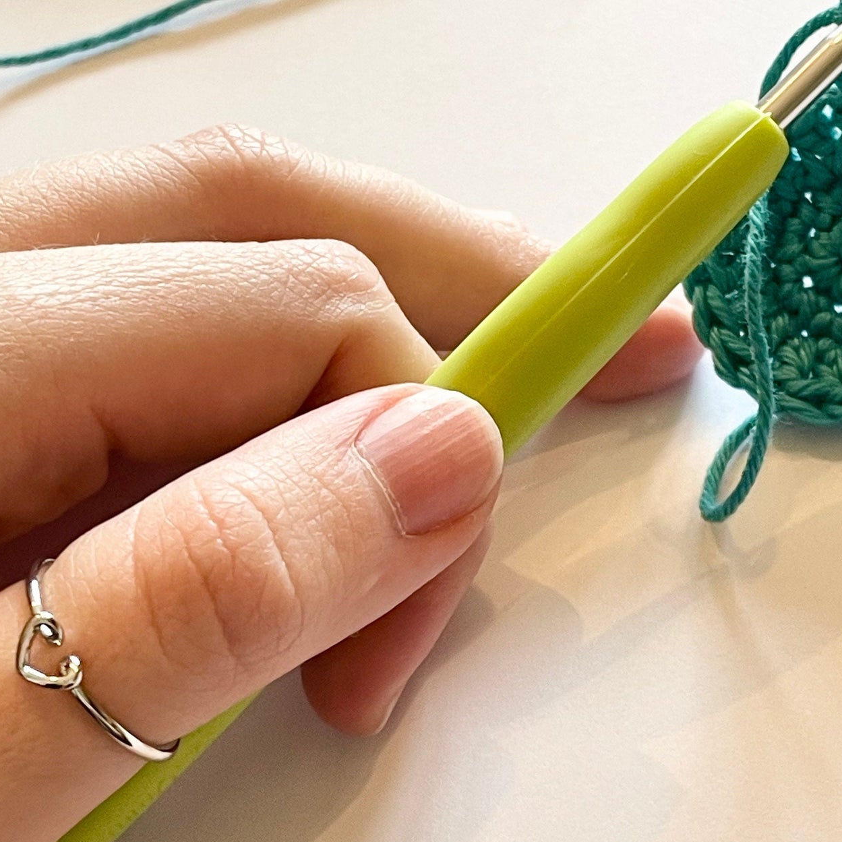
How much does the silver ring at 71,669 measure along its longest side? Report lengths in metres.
Roughly 0.019 m
